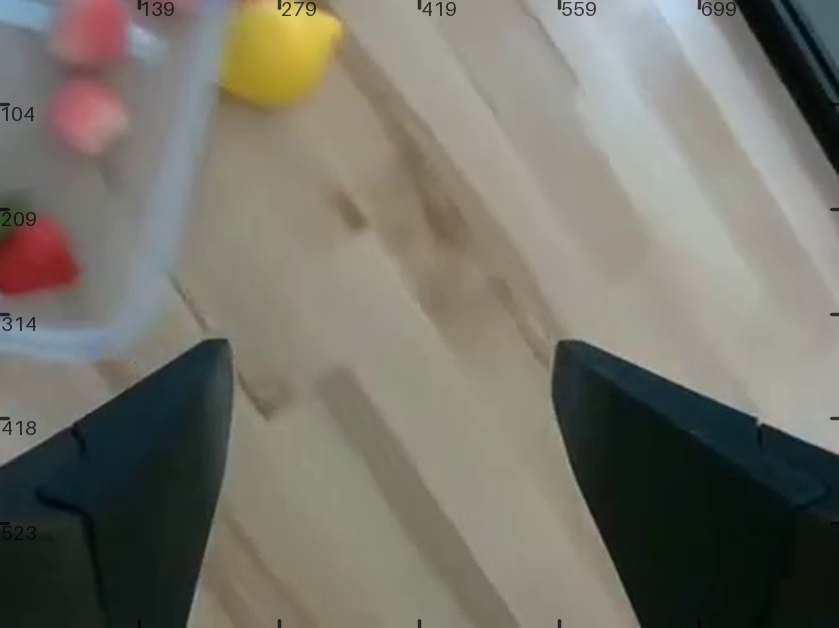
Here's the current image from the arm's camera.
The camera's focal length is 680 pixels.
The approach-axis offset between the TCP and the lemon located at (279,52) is 19.0 centimetres.
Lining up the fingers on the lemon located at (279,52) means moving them 3.9 centimetres left and 3.7 centimetres up.
